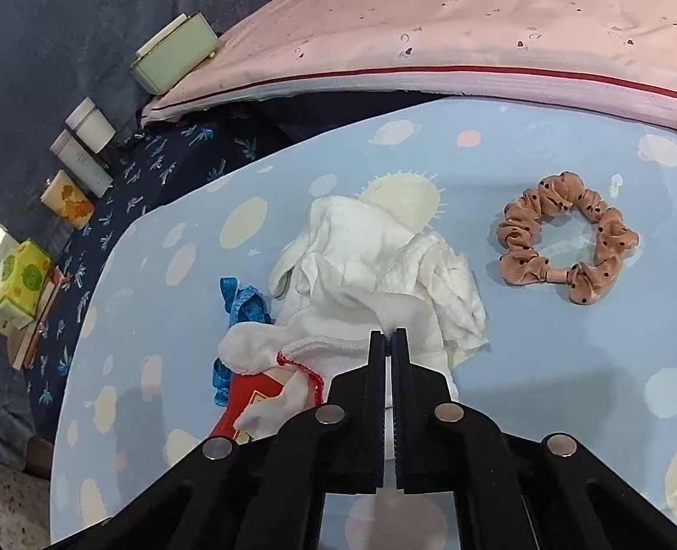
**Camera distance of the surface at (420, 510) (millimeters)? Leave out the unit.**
136

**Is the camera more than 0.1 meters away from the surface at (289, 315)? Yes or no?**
yes

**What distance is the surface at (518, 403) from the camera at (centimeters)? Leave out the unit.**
14.1

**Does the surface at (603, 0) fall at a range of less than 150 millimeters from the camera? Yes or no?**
no

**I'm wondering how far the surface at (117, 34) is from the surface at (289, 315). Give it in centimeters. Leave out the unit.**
86.3

